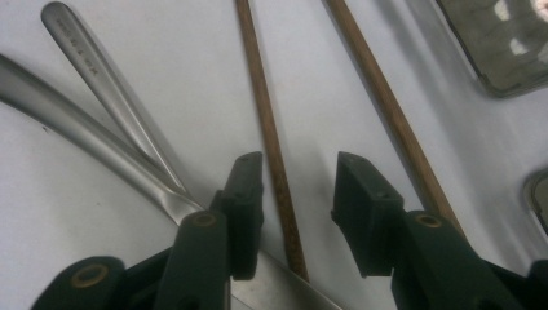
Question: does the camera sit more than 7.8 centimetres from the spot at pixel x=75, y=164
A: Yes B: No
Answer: A

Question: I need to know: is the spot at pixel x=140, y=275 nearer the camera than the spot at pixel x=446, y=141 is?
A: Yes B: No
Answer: A

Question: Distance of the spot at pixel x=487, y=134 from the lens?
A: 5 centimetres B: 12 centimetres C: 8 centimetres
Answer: B

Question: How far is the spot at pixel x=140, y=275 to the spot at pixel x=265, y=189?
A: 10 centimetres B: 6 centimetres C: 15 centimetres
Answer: B

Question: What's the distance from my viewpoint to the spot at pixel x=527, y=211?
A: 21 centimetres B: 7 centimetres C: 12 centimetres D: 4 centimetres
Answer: C

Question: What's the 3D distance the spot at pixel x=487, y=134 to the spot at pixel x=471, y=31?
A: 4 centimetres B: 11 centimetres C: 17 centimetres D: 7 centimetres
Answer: A

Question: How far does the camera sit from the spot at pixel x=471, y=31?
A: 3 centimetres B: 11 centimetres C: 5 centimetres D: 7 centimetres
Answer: B

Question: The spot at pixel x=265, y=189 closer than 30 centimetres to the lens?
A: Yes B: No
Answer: A

